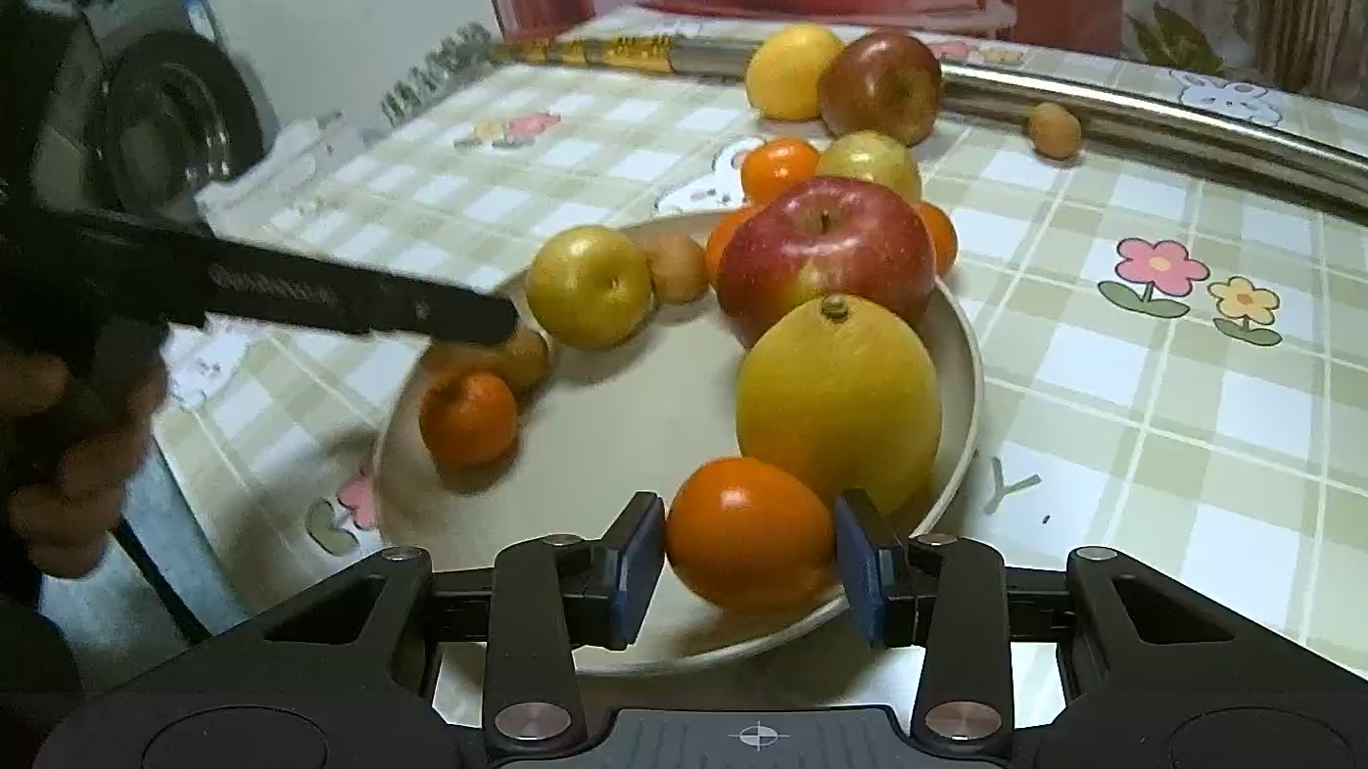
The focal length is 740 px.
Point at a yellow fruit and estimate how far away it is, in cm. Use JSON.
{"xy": [834, 400], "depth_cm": 16.8}
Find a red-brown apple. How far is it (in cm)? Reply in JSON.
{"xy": [834, 232], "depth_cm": 21.9}
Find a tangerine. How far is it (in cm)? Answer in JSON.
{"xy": [747, 537], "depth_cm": 13.1}
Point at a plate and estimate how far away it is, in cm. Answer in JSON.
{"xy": [628, 418], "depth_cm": 25.0}
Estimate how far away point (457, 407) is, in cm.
23.2
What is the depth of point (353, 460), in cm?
26.6
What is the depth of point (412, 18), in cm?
130.0
